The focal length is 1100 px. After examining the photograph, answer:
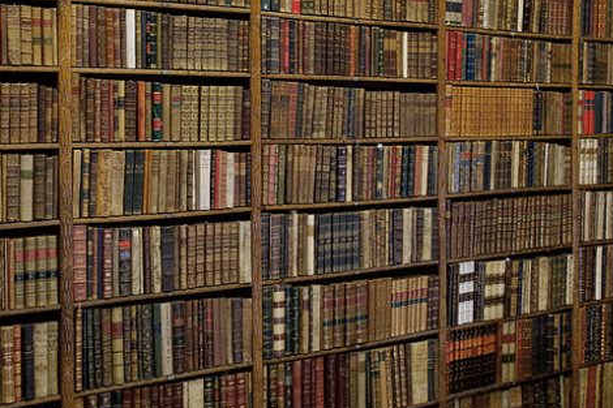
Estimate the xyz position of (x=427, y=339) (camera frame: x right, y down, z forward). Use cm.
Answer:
(45, 50, 416)

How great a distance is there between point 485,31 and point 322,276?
1.21 meters

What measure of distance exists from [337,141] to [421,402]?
1.05m

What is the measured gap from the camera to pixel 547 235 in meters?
4.55

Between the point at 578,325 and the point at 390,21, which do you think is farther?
the point at 578,325

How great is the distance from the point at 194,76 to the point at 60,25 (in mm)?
504

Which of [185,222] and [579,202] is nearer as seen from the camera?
[185,222]

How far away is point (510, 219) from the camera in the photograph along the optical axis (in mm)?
4394

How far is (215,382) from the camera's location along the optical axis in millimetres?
3551

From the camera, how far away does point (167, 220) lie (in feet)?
11.8

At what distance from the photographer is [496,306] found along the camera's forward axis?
4.38 m

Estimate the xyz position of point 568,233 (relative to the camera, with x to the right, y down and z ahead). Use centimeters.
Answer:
(108, 12, 463)

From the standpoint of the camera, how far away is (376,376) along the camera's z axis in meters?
3.98

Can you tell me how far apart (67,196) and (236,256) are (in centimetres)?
63

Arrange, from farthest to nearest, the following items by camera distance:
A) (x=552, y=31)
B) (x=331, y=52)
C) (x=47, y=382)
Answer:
(x=552, y=31)
(x=331, y=52)
(x=47, y=382)

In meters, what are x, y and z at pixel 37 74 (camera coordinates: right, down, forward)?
(-0.81, -0.39, 3.27)

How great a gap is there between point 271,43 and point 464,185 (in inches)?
41.6

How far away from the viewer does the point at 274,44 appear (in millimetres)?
3599

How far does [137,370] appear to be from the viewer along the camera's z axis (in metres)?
3.37

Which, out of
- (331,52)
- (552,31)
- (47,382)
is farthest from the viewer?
(552,31)

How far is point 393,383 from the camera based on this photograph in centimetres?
404

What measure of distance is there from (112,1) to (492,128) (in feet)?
5.60
